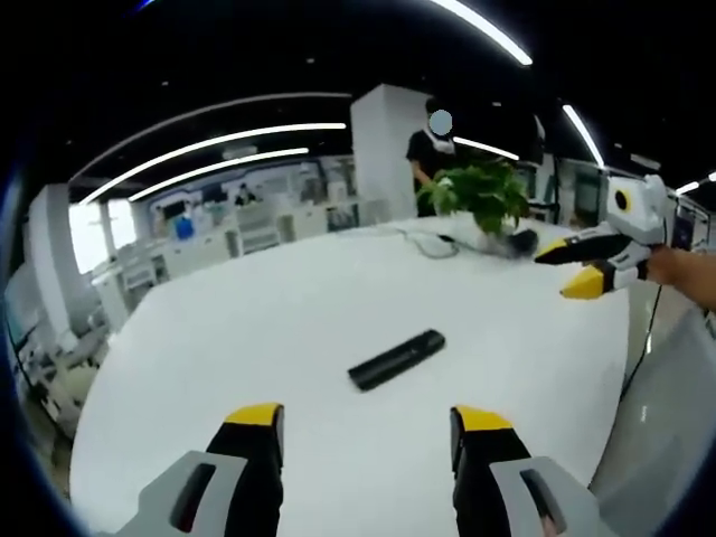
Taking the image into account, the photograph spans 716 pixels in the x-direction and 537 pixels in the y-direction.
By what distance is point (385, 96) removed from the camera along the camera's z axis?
238.9 centimetres

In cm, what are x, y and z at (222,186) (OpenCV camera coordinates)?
(-247.8, -172.5, 311.3)

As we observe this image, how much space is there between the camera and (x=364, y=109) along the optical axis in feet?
9.138

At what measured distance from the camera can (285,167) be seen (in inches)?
132.70

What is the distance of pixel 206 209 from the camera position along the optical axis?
9.873 ft

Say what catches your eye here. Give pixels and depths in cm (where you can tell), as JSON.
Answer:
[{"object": "potted green plant", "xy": [483, 200], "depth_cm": 61.4}, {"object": "looped cable", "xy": [431, 241]}]

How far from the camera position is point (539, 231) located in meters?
1.040

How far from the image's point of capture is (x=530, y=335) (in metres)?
0.330

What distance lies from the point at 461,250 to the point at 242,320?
683mm

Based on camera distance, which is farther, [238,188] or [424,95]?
[238,188]

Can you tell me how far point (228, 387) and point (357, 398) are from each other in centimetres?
18.9

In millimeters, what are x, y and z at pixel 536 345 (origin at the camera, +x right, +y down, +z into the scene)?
(264, 88, 305)

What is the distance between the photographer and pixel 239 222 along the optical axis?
86.59 inches

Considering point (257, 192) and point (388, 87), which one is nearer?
point (388, 87)

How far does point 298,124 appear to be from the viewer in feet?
10.663

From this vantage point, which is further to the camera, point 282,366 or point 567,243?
point 282,366

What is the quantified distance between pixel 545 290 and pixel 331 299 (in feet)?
1.659

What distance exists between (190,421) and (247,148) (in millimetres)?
4348
